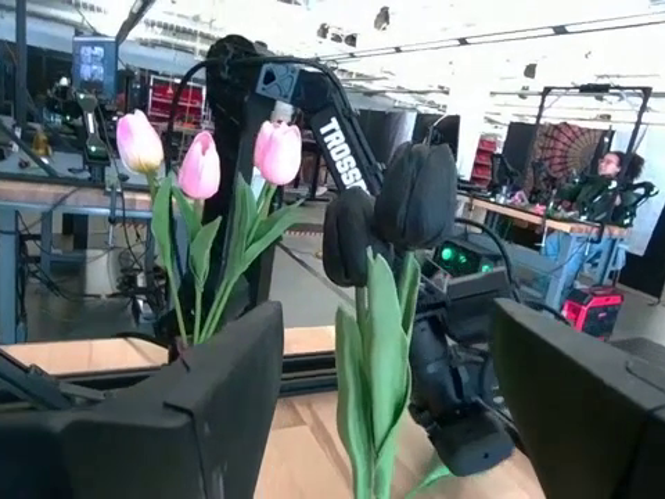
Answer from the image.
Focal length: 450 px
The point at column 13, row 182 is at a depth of 1.58 meters.
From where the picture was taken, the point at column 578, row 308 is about 3.11 meters away.
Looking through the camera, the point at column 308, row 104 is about 0.44 meters away.
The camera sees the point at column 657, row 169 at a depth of 3.64 meters.
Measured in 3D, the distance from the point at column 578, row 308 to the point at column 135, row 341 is 3.17 meters.
